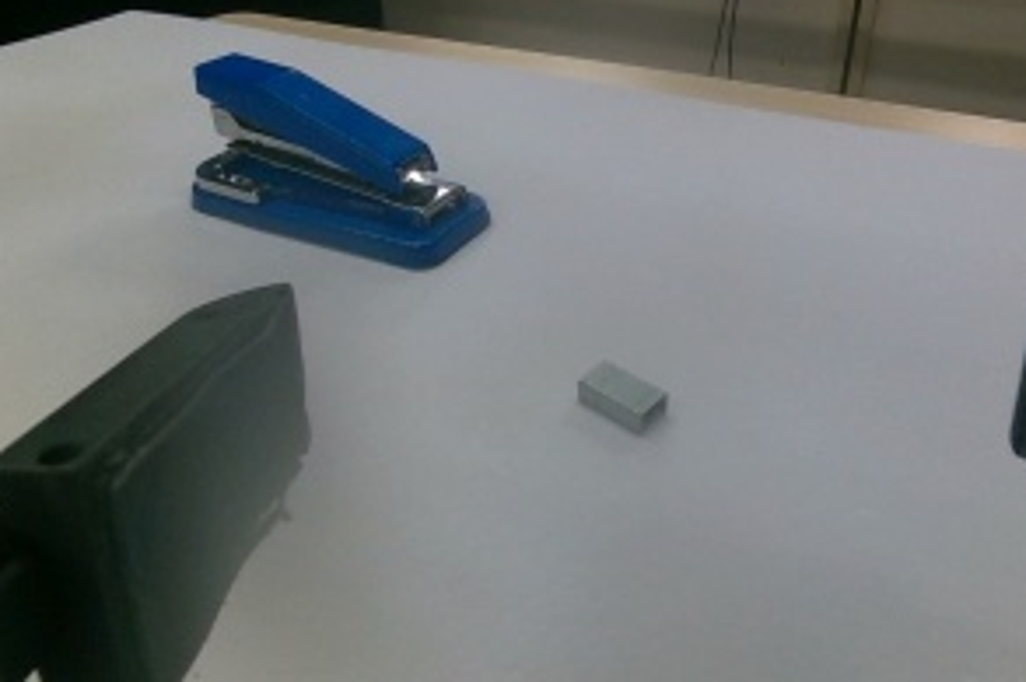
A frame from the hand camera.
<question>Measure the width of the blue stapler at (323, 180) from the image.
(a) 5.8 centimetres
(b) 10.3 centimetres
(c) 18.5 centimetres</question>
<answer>a</answer>
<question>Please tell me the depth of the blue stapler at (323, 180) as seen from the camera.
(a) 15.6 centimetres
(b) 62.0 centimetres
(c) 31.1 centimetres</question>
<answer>c</answer>
